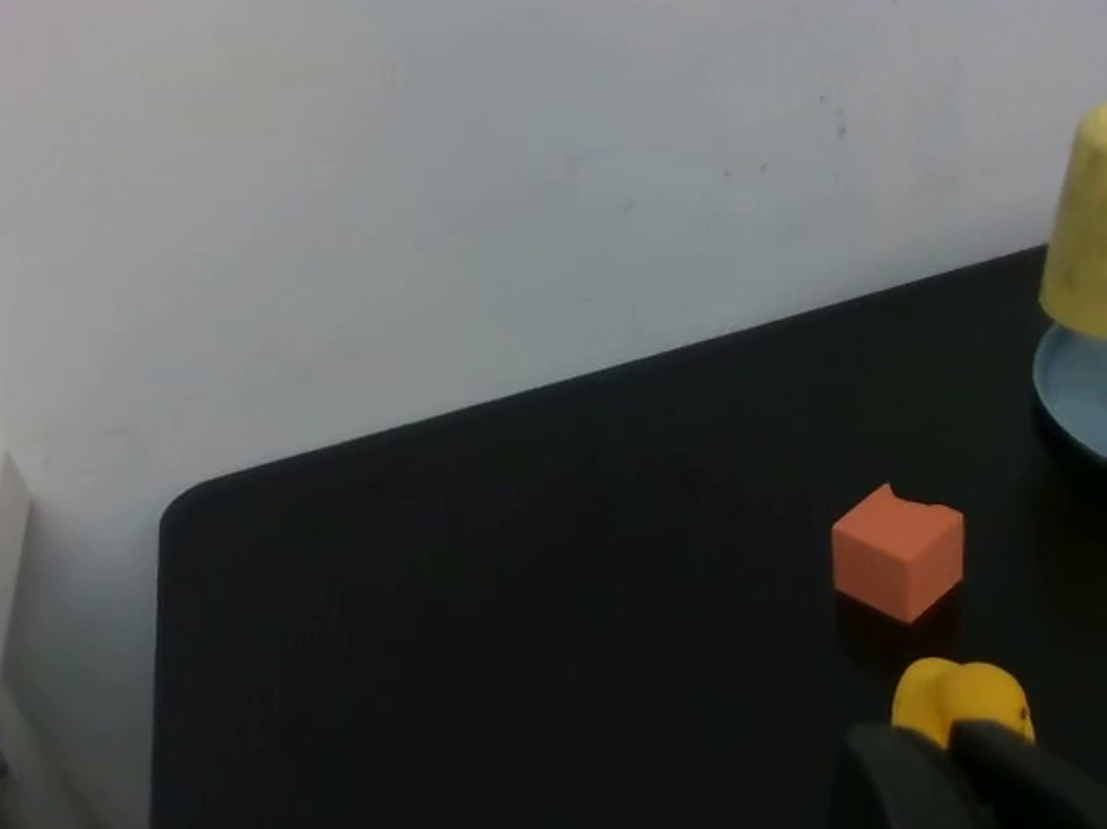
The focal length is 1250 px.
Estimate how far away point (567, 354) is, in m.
0.744
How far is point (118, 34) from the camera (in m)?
0.602
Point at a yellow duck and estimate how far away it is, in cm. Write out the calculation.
Pixel: (961, 701)
Edge pixels: (892, 703), (1027, 703)
Apparent size = 1027 - 892 = 135 px
True size ≈ 4.8 cm
Distance = focal length · true size / apparent size = 1250 · 4.8 / 135 = 44.4 cm
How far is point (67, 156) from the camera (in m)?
0.632
